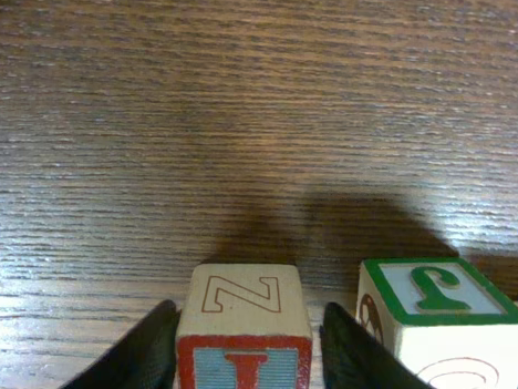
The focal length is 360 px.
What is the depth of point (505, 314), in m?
0.080
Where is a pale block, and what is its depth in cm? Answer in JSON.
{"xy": [245, 335], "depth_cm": 7.5}
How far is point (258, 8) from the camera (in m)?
0.086
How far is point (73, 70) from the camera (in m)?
0.090
